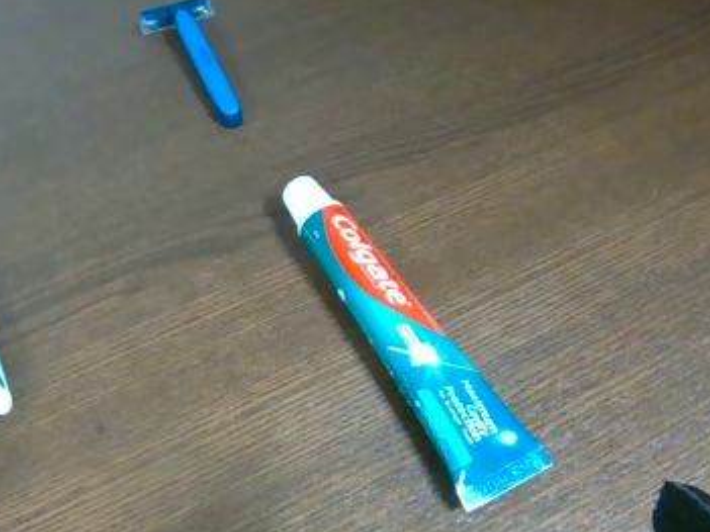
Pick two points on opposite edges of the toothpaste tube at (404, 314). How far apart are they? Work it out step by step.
True size ≈ 12.4 cm
Opposite edges: (336, 201), (510, 488)
Size in pixels = sqrt((510 - 336)^2 + (488 - 201)^2) = 336 px
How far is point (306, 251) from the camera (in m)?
0.276
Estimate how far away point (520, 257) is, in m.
0.268
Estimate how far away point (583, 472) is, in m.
0.212
